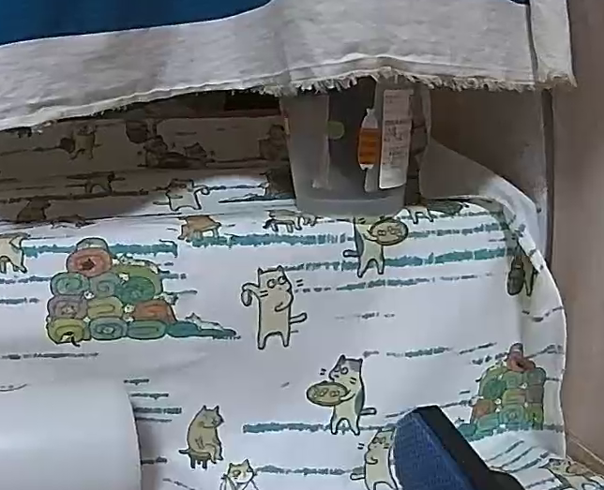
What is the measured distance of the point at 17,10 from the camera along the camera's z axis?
0.852 ft

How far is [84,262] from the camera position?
0.312 m

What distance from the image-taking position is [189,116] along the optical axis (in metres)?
0.479

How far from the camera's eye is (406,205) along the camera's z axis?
0.381 m

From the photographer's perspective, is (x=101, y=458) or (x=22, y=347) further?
(x=22, y=347)

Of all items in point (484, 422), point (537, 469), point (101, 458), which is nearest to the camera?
point (101, 458)

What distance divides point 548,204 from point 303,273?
0.640ft

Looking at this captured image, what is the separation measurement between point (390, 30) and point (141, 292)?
0.657 ft

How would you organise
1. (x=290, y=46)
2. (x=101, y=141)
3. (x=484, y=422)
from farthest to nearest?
(x=101, y=141), (x=484, y=422), (x=290, y=46)

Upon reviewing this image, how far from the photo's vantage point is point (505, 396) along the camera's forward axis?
413 millimetres

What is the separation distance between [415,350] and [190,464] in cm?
16.4

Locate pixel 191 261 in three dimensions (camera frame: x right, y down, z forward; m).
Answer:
(-0.063, 0.010, 0.328)

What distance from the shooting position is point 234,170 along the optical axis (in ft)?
1.464

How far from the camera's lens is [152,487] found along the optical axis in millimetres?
312

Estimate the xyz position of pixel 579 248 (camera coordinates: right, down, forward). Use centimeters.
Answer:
(19.4, 0.3, 36.6)

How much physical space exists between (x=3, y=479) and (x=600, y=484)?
1.133 feet

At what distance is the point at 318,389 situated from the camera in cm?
37.0

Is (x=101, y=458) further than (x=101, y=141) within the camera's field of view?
No

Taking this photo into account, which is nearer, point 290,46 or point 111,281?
point 290,46

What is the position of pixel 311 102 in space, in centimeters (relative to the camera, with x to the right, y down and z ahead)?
(0.8, -8.4, 33.9)

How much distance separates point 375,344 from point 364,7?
20.7 cm

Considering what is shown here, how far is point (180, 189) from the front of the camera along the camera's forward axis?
415mm

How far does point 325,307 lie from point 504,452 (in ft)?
0.580
